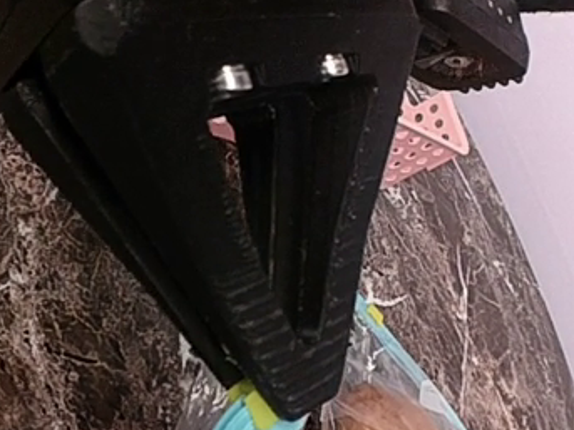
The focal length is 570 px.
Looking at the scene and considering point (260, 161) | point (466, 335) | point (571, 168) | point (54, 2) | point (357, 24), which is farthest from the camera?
point (571, 168)

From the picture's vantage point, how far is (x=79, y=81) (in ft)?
0.23

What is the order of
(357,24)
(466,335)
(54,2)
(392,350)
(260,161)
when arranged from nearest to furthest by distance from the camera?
1. (54,2)
2. (357,24)
3. (260,161)
4. (392,350)
5. (466,335)

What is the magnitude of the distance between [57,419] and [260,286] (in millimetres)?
176

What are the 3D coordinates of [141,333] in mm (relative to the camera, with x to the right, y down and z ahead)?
(-71, 58, 269)

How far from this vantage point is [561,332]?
0.65 meters

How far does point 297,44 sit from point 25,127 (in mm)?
50

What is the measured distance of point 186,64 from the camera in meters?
0.07

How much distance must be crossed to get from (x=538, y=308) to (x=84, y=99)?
636 mm

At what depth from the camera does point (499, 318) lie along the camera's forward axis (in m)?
0.53

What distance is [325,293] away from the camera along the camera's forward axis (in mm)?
105

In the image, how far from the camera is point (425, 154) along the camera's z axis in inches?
16.53

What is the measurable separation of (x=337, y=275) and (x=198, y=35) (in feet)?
0.17

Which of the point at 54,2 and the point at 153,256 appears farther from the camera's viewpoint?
the point at 153,256

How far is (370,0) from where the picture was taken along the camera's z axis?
0.311 ft

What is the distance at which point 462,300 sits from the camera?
1.621 ft

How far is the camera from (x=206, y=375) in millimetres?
284

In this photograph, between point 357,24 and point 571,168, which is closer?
point 357,24

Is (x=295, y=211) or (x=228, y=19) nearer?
(x=228, y=19)

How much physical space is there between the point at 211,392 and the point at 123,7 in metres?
0.24

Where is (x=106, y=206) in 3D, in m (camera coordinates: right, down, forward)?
(-0.031, -0.002, 0.096)

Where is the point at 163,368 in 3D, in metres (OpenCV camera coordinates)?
(-0.060, 0.075, 0.269)
